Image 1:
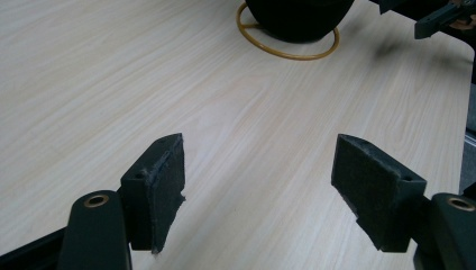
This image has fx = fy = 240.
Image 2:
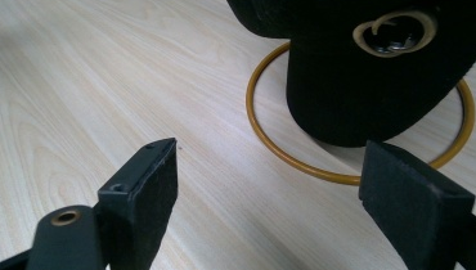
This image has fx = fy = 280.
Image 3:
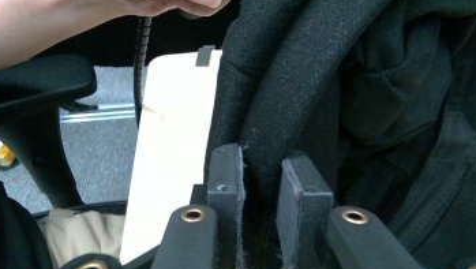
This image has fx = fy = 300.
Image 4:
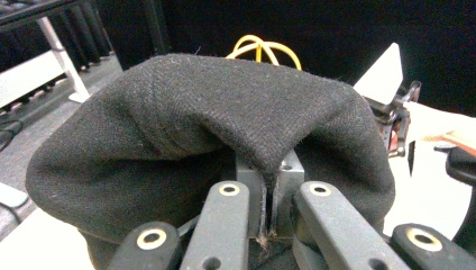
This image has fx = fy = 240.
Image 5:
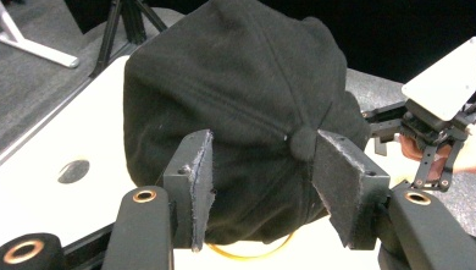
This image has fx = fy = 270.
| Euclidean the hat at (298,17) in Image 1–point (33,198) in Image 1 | 13.5 inches. |
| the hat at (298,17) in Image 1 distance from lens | 12.6 inches. |
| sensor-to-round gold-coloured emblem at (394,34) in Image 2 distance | 3.6 inches. |
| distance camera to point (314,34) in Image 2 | 3.9 inches. |
